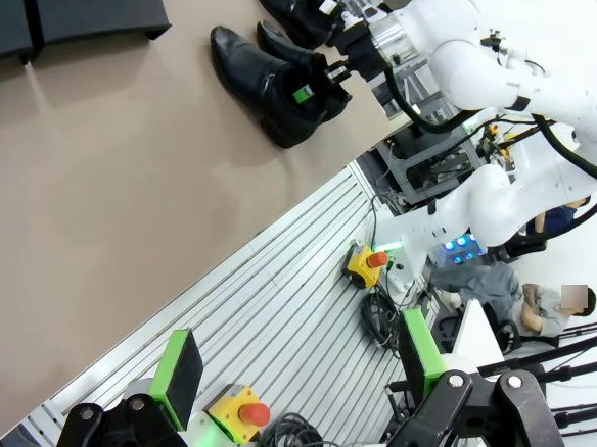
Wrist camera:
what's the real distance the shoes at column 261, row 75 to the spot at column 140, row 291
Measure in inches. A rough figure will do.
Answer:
About 16 in.
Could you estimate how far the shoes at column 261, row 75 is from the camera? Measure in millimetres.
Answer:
About 603 mm.
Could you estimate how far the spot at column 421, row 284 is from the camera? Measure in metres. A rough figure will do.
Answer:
About 1.13 m.
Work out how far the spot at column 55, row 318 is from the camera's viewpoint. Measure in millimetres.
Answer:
About 334 mm.
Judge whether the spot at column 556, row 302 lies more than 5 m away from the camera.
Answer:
No.
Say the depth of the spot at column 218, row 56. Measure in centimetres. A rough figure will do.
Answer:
About 61 cm.
